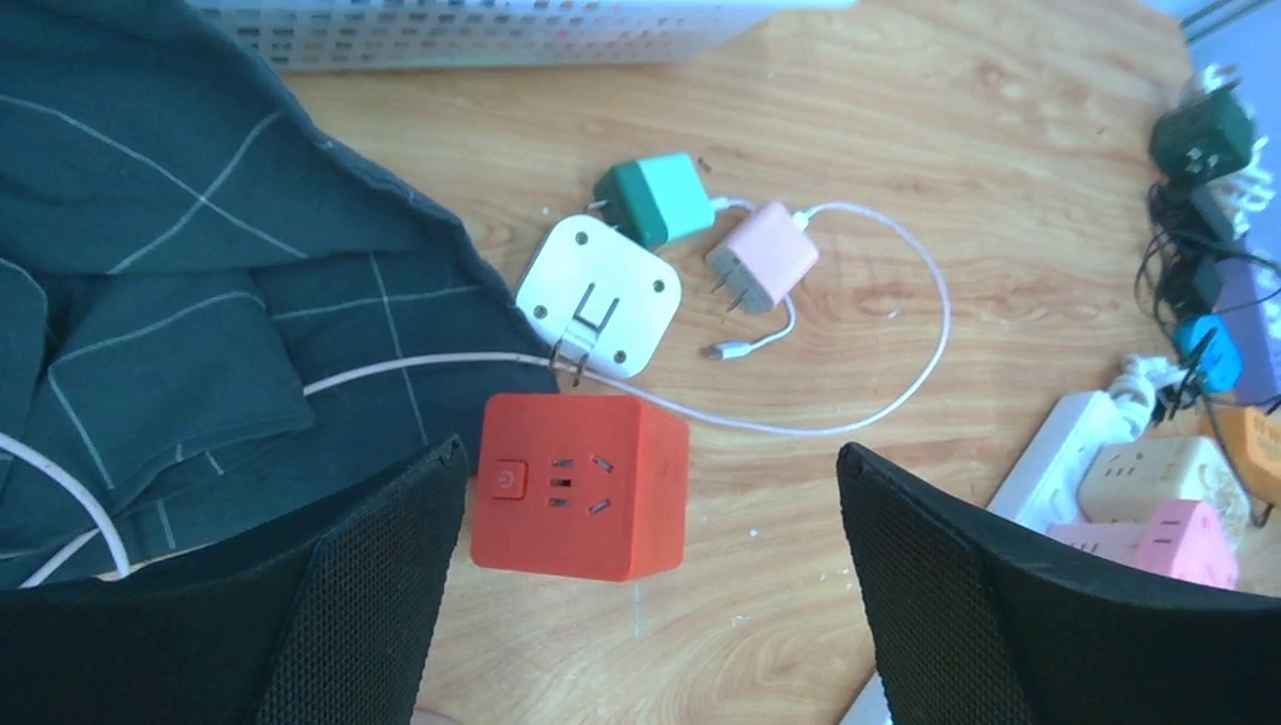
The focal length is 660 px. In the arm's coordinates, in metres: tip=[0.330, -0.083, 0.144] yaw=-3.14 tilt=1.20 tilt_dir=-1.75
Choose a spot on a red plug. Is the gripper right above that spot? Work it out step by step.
Red plug: at (585, 453)
Going straight down, the gripper lands at: (549, 481)
Error right in the image ≈ 0.009 m
Error up in the image ≈ 0.009 m
Image right, in the arm's axes = (cos(yaw), sin(yaw)) = (cos(-3.14), sin(-3.14)) = (-1.000, -0.002)
Image up, in the arm's axes = (-sin(yaw), cos(yaw)) = (0.002, -1.000)
Move = error right × image right + error up × image up = 0.009 × (-1.000, -0.002) + 0.009 × (0.002, -1.000) = (-0.009, -0.009) m
New position = tip + move = (0.330, -0.083) + (-0.009, -0.009) = (0.321, -0.092) m
Distance to move = √((-0.009)² + (-0.009)²) = 0.013 m
Lined up (within 0.02 m)? 0.013 < 0.02, so yes
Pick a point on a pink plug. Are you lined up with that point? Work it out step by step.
Pink plug: at (762, 257)
Going straight down, the gripper lands at: (549, 481)
Error right in the image ≈ 0.111 m
Error up in the image ≈ 0.121 m
Image right, in the arm's axes = (cos(yaw), sin(yaw)) = (cos(-3.14), sin(-3.14)) = (-1.000, -0.002)
Image up, in the arm's axes = (-sin(yaw), cos(yaw)) = (0.002, -1.000)
Move = error right × image right + error up × image up = 0.111 × (-1.000, -0.002) + 0.121 × (0.002, -1.000) = (-0.111, -0.121) m
New position = tip + move = (0.330, -0.083) + (-0.111, -0.121) = (0.219, -0.204) m
Distance to move = √((-0.111)² + (-0.121)²) = 0.164 m
Lined up (within 0.02 m)? 0.164 ≥ 0.02, so no
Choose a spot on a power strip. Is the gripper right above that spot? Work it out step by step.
Power strip: at (1034, 499)
Going straight down, the gripper lands at: (549, 481)
Error right in the image ≈ 0.305 m
Error up in the image ≈ 0.015 m (measured parallel to the ground, though from here the point appears below the landing spot)
Image right, in the arm's axes = (cos(yaw), sin(yaw)) = (cos(-3.14), sin(-3.14)) = (-1.000, -0.002)
Image up, in the arm's axes = (-sin(yaw), cos(yaw)) = (0.002, -1.000)
Move = error right × image right + error up × image up = 0.305 × (-1.000, -0.002) + 0.015 × (0.002, -1.000) = (-0.305, -0.016) m
New position = tip + move = (0.330, -0.083) + (-0.305, -0.016) = (0.025, -0.099) m
Distance to move = √((-0.305)² + (-0.016)²) = 0.305 m
Lined up (within 0.02 m)? 0.305 ≥ 0.02, so no
